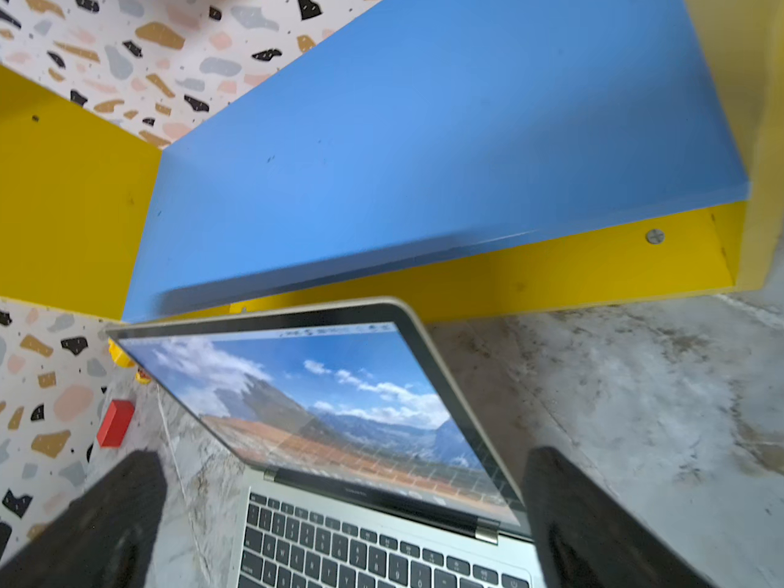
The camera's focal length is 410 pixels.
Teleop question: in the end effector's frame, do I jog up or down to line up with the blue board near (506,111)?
You'd move up.
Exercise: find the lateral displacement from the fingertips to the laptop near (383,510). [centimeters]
Maybe 3 cm right.
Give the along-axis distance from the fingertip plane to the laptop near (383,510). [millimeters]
Roughly 141 mm ahead of the tips.
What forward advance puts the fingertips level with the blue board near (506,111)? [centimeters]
16 cm.
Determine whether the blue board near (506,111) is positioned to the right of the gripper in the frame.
yes
